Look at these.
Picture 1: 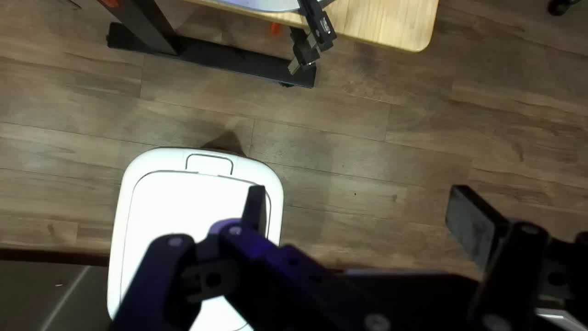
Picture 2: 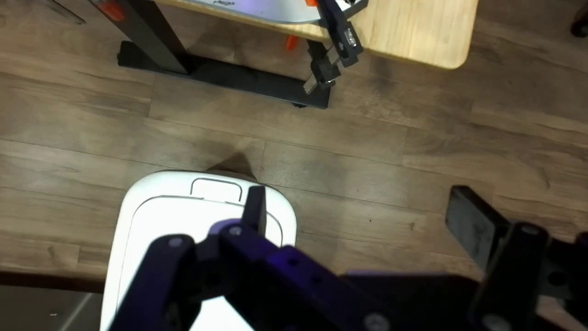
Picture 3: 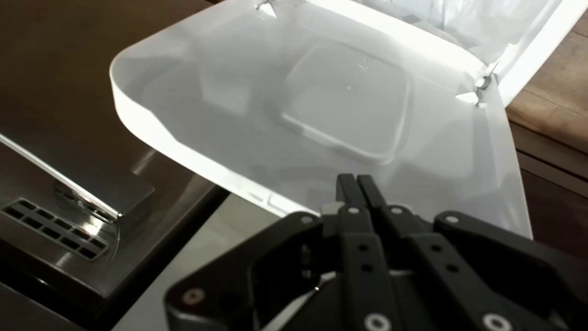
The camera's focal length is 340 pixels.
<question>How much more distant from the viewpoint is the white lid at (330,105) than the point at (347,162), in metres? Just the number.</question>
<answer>0.039</answer>
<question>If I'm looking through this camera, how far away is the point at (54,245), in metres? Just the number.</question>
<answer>0.221</answer>
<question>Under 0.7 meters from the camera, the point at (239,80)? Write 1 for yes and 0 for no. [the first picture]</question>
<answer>0</answer>
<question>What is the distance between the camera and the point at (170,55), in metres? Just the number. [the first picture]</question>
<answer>1.105</answer>
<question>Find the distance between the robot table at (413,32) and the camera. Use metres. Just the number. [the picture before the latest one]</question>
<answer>0.390</answer>
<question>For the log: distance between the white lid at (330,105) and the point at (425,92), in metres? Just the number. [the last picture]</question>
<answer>0.118</answer>
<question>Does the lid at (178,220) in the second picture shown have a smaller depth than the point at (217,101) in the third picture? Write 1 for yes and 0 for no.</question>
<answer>0</answer>
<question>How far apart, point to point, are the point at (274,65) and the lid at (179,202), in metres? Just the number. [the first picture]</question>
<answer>0.669</answer>
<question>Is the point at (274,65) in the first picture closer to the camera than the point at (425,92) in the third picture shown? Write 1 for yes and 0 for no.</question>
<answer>0</answer>
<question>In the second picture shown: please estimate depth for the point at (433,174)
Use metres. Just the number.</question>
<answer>1.281</answer>
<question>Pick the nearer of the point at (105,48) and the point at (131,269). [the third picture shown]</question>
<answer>point at (131,269)</answer>
